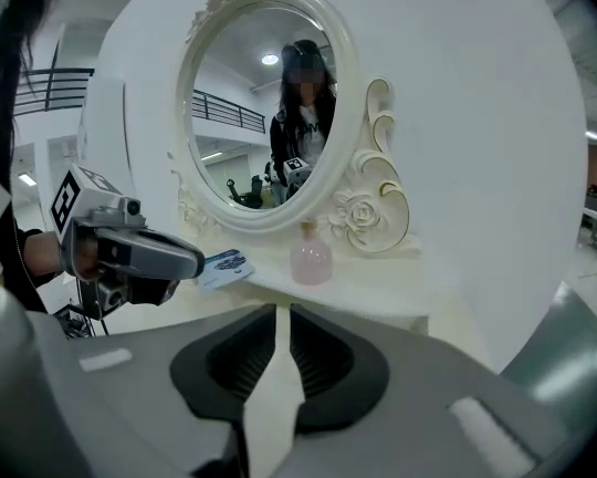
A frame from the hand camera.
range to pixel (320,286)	11 inches
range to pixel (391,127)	9 inches
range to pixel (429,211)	10 inches
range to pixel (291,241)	15 inches
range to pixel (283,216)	14 inches
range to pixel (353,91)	8 inches
